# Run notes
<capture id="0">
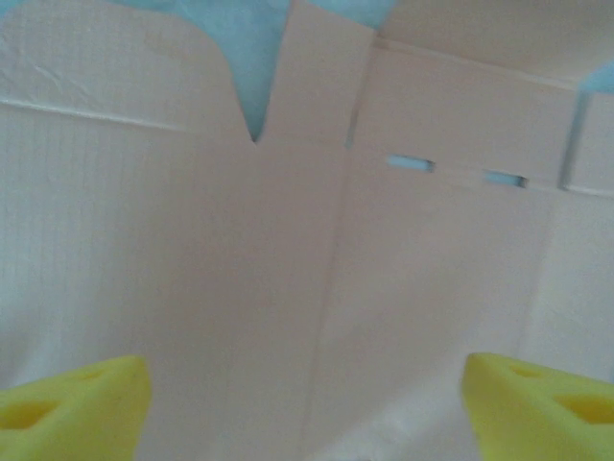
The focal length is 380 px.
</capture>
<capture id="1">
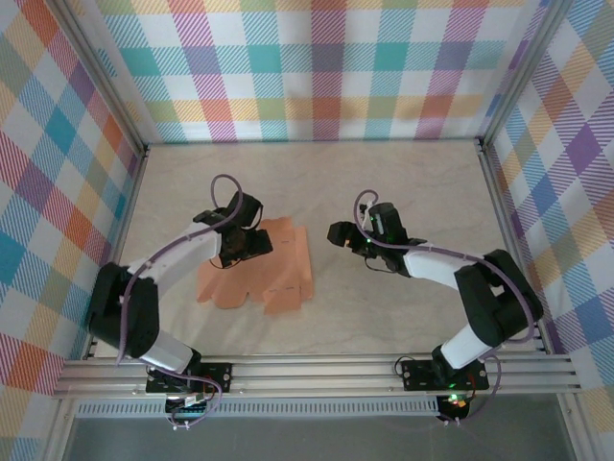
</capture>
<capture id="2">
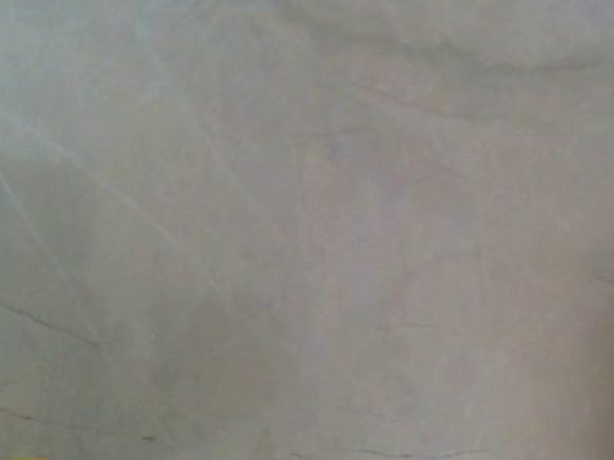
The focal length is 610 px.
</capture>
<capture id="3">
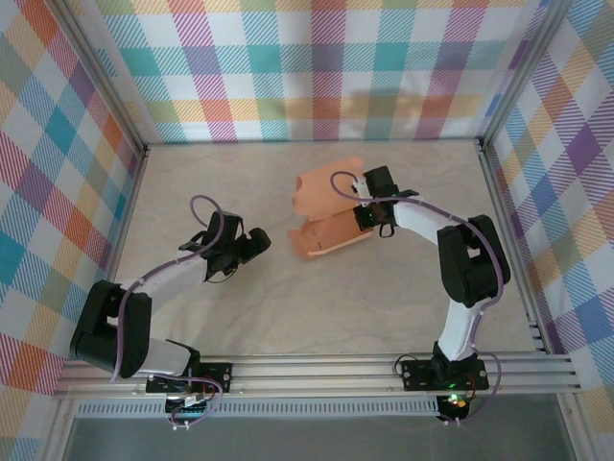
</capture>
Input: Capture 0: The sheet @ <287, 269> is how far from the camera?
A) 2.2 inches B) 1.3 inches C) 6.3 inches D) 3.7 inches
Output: C)
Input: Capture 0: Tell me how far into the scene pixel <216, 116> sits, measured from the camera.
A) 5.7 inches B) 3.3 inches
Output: A)
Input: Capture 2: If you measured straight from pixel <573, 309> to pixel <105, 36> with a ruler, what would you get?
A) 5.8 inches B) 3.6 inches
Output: A)
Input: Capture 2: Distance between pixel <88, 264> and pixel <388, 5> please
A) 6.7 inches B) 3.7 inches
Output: B)
